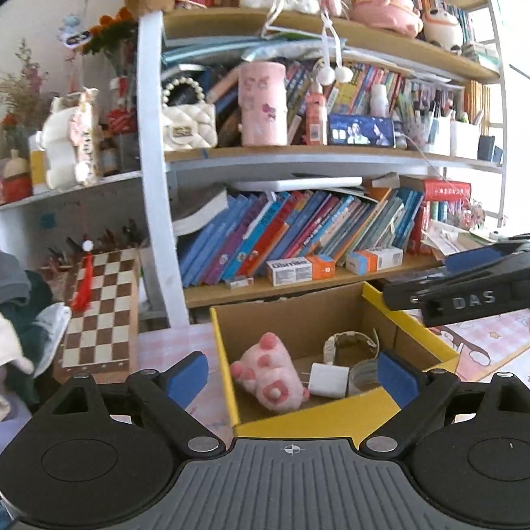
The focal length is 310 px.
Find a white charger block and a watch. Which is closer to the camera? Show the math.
White charger block: pixel (330, 381), depth ≈ 38.3 cm
Watch: pixel (348, 347), depth ≈ 47.2 cm
Comparison: 38.3 < 47.2
Closer to the camera: white charger block
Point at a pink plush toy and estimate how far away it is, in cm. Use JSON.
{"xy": [268, 377], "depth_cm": 35.5}
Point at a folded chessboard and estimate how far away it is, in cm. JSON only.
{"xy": [97, 314], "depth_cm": 43.6}
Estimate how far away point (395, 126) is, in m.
0.616
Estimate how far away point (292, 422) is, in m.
0.231
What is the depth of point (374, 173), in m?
0.840
